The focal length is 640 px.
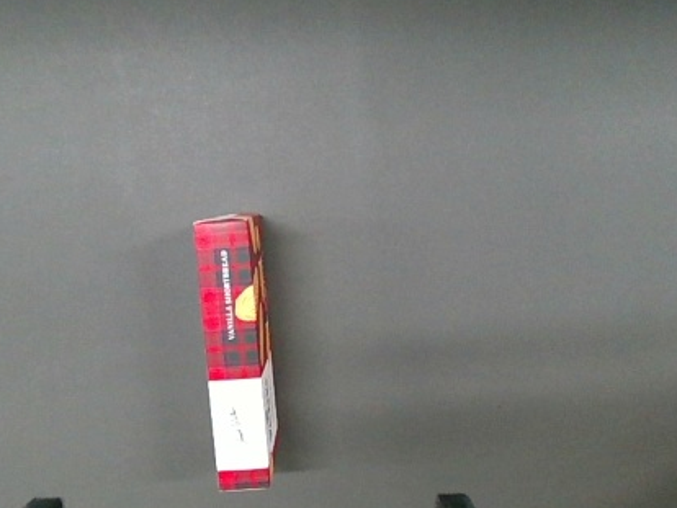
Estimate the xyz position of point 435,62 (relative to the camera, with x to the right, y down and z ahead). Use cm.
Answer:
(8.0, -15.8, 54.4)

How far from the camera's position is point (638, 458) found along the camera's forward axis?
1.935 ft

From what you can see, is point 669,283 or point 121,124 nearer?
point 121,124

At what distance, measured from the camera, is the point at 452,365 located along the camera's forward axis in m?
0.57

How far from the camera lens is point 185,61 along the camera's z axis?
1.738ft

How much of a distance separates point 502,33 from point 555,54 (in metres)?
0.05

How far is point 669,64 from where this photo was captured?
55.9 centimetres

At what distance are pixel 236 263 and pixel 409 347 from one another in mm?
186

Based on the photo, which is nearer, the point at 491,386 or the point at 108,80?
the point at 108,80

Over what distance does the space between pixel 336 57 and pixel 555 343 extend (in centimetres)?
31.3

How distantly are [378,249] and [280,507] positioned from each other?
0.26m

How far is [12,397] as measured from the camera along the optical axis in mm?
547

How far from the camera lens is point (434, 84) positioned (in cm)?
54.5

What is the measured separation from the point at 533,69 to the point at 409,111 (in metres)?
0.11

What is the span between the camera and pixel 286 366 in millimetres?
566

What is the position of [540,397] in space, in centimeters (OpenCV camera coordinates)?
(18.2, 13.1, 57.9)

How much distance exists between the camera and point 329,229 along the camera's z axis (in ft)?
1.81

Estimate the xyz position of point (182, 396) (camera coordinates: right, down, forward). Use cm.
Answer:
(-14.2, 12.9, 55.9)

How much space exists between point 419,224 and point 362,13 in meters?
0.18

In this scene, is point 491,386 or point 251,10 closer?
point 251,10

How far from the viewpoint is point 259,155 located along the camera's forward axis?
1.774 feet
